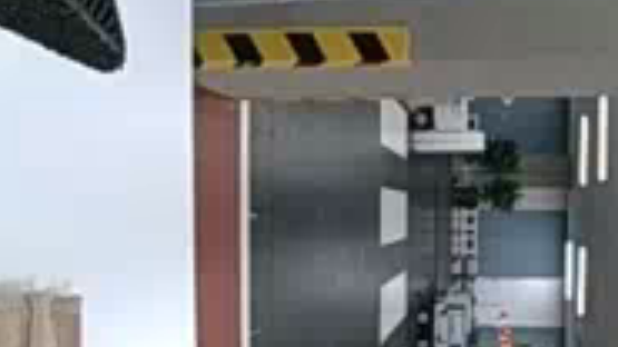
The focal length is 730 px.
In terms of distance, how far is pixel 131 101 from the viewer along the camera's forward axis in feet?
1.743

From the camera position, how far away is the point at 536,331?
10.668 metres

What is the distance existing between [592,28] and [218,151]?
153.2cm

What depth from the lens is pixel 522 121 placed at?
1097.7 cm

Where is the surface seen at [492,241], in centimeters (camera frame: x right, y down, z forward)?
(285.5, 106.2, 1095.1)

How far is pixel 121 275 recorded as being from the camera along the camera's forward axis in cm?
51.0

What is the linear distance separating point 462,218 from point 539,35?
9.392 meters

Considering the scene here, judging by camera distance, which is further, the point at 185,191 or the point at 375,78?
the point at 375,78

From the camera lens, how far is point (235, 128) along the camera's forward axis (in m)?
3.130

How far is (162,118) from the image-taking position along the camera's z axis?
1.878 ft

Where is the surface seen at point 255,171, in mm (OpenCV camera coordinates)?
(-234, -1, 3413)

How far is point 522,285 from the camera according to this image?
10.793 metres

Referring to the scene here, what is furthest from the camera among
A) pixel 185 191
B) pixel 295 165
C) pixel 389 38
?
pixel 295 165

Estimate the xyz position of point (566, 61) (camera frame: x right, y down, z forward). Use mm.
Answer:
(768, -335, 2116)

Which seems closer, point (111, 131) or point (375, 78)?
point (111, 131)

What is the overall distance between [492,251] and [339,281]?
643.0cm

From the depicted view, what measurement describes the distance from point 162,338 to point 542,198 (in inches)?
429.77

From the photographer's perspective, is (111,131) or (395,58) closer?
(111,131)

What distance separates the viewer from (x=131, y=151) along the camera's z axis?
1.736 ft

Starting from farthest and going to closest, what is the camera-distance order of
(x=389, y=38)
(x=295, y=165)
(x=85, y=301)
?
(x=295, y=165) > (x=389, y=38) > (x=85, y=301)

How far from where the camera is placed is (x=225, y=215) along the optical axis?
3.006 meters

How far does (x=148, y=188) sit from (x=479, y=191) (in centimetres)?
1091.5

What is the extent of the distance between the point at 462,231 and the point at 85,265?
36.019ft
